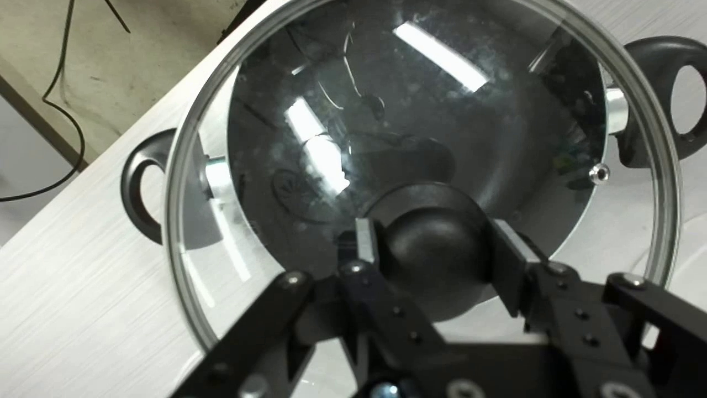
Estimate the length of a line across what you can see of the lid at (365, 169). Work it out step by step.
Real size ≈ 24.2 cm
Edges: (168, 177), (675, 159)
Apparent size = √((675 - 168)² + (177 - 159)²) = 507 px
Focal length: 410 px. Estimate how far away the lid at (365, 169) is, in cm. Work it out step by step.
Depth = focal length · real size / apparent size = 410 · 24.2 / 507 = 19.6 cm
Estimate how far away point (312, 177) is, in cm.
21.0
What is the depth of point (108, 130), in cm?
130.6
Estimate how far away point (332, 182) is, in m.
0.209
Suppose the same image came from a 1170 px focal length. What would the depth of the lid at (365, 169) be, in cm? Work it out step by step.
Depth = focal length · real size / apparent size = 1170 · 24.2 / 507 = 55.8 cm
